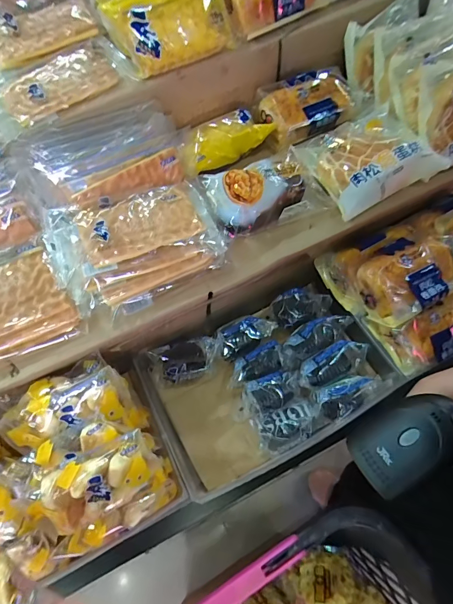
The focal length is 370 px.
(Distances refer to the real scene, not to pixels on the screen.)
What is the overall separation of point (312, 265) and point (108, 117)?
32.3cm

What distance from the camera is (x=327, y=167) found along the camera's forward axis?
46.1cm

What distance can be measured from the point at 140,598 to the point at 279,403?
1259 mm

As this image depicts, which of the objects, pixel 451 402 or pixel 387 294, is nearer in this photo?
pixel 451 402

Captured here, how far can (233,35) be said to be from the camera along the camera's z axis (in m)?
0.457

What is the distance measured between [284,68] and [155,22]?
8.47 inches

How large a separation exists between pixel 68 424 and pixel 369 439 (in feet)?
0.979

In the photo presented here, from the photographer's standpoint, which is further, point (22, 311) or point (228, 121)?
point (228, 121)

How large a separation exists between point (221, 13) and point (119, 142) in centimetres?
19.5

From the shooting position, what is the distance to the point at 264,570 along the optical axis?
16.80 inches

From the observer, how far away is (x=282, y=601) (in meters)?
0.597

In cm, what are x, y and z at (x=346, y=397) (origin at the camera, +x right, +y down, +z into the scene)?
(14.8, 11.8, 45.7)

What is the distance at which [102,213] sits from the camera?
39.7 cm

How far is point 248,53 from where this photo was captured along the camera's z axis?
46.9 cm

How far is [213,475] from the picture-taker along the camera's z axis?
0.484m

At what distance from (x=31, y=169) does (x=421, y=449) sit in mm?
452

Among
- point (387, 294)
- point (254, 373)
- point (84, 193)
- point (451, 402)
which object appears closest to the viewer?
point (451, 402)

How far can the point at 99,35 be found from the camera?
45.5cm

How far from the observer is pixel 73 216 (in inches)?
15.73

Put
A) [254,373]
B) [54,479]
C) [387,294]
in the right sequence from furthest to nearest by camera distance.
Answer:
[254,373]
[387,294]
[54,479]

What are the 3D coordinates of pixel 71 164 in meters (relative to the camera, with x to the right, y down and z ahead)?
(-0.171, -0.151, 0.405)

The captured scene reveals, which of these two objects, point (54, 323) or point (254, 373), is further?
point (254, 373)

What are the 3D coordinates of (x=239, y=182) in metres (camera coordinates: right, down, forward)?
(0.014, -0.131, 0.402)
